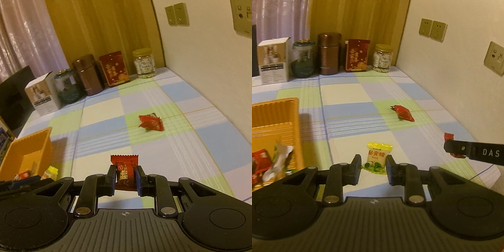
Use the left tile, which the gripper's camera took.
distance from the spot at (163,166) to the dark red candy at (125,170) is roughly 19.1 centimeters
Checking the spot at (151,53) against the dark red candy at (125,170), the farther from the camera turns out to be the spot at (151,53).
Checking the spot at (40,145) against the spot at (196,172), the farther from the camera turns out to be the spot at (40,145).
When the spot at (56,135) and the spot at (163,166) are compared by distance to the camera, the closer is the spot at (163,166).
The depth of the spot at (168,138) is 36.2 centimeters.
